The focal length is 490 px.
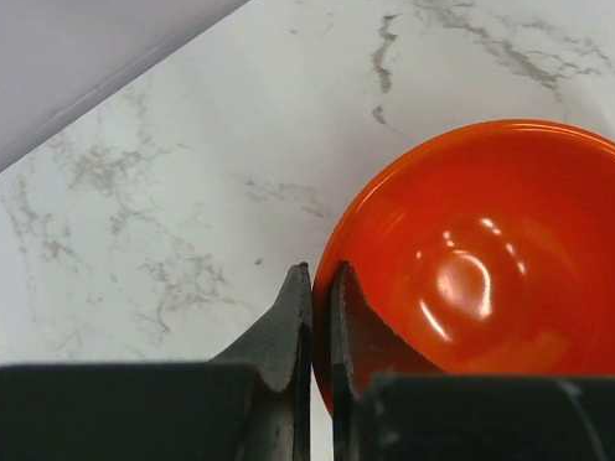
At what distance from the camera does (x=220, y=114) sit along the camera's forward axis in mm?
217

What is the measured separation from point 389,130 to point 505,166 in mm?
61

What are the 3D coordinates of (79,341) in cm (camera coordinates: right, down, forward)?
(-10.9, 5.3, 24.0)

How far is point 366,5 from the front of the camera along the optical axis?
0.199 m

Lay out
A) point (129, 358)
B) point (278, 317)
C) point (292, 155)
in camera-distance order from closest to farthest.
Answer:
point (278, 317) < point (292, 155) < point (129, 358)

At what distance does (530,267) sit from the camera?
16.8cm

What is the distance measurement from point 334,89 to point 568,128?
0.330 ft

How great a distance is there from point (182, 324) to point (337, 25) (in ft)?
0.488

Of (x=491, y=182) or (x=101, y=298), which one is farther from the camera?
(x=101, y=298)

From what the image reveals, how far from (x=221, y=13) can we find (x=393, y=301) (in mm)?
148

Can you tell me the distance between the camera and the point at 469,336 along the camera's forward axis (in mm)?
172

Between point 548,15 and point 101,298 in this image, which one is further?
point 101,298

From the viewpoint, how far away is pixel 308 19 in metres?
0.205

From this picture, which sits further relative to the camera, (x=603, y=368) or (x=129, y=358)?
(x=129, y=358)

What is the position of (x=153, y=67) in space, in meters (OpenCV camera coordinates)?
(-0.071, -0.076, 0.225)

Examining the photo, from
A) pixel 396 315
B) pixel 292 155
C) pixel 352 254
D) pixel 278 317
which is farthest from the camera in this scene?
pixel 292 155

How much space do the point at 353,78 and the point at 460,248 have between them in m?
0.084

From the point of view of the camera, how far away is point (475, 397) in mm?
32

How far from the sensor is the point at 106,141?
233 mm

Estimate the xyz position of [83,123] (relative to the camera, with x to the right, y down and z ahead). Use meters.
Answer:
(-0.107, -0.052, 0.236)

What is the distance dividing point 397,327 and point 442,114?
87 millimetres

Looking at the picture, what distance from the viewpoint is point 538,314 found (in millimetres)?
168

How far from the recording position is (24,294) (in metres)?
0.248
